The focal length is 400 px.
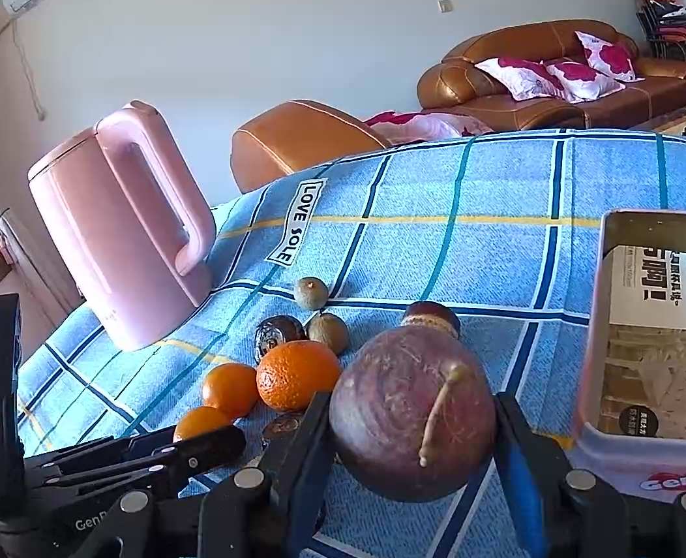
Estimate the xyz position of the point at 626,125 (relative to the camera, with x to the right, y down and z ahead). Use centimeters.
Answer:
(154.3, -90.0, 171.1)

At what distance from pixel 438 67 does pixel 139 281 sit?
7.829ft

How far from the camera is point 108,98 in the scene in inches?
69.81

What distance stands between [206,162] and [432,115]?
1.332 m

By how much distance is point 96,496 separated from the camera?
0.114 m

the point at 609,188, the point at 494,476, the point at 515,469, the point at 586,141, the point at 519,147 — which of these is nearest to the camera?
the point at 515,469

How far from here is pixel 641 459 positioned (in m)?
0.089

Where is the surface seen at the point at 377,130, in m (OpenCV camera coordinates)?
(0.106, -0.517, 1.324)

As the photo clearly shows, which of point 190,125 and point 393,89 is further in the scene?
point 393,89

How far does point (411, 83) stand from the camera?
2302mm

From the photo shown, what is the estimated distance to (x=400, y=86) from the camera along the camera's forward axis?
7.523ft

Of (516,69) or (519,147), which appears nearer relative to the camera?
(519,147)

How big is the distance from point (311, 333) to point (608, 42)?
3.295m

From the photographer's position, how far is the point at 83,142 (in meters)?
0.290

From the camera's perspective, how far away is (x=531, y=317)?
21.0cm

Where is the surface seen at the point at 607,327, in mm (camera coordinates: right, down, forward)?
(139, 25, 178)

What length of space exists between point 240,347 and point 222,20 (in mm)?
2216

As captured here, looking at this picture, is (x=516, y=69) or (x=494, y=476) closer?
(x=494, y=476)

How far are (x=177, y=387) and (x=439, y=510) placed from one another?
21.8cm

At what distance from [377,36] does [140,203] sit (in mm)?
2293

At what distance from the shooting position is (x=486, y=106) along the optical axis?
72.80 inches

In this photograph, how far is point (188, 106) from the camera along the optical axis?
1960 mm

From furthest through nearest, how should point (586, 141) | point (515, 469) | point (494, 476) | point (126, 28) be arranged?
point (126, 28)
point (586, 141)
point (494, 476)
point (515, 469)
